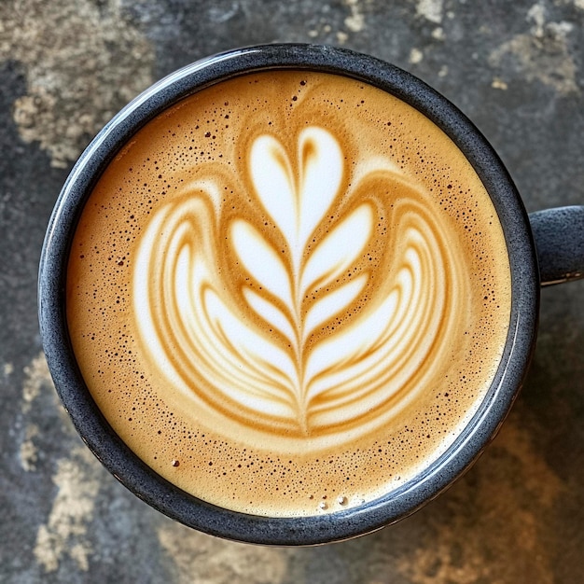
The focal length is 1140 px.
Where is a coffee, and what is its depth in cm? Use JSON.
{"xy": [287, 291], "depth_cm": 20.6}
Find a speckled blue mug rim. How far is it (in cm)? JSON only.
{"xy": [154, 480], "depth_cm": 20.3}
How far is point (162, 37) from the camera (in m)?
0.256
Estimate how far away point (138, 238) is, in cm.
20.6
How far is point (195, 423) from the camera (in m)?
0.207
